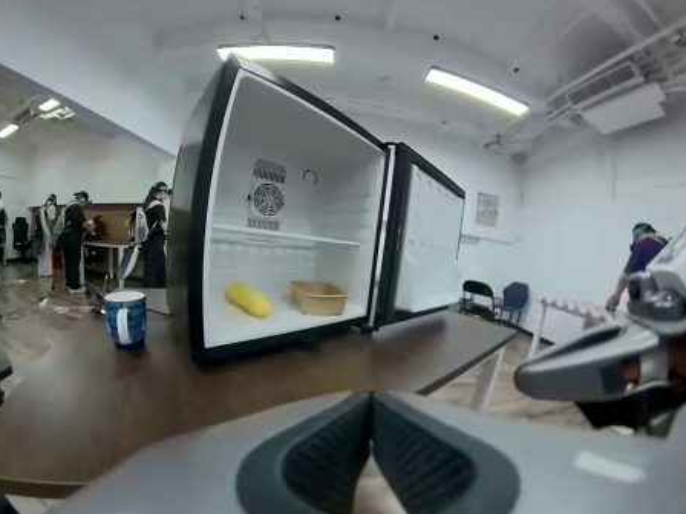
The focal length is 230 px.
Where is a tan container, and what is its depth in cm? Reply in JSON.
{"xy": [317, 299], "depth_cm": 48.9}
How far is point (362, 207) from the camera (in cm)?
58.5
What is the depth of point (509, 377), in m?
1.825
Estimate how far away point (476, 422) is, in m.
0.064
